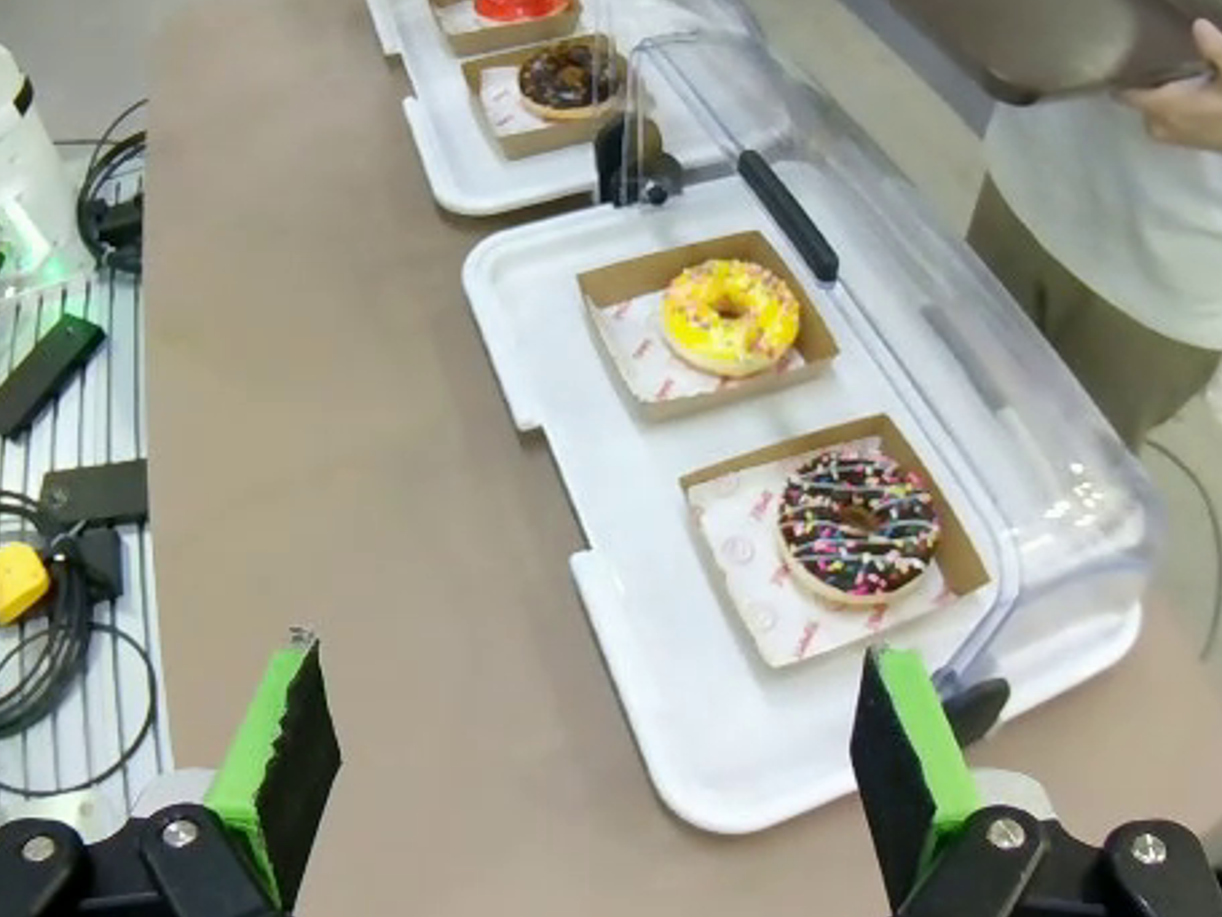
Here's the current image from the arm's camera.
Question: Determine the physical width of the yellow donut at x=727, y=312. (Unit: cm)
Answer: Maybe 9.0 cm.

Question: what's the real distance the sprinkled donut at x=858, y=516 to the yellow donut at x=727, y=312
(Unit: cm)
Answer: Looks like 18.7 cm.

Question: What's the depth to the brown paper box at x=628, y=280? (Unit: cm)
Answer: The camera is 68.5 cm from the brown paper box at x=628, y=280.

Question: What distance is there between the brown paper box at x=628, y=280 and the white tray at x=746, y=741? (Unit: cm)
Answer: Roughly 33.6 cm in a straight line.

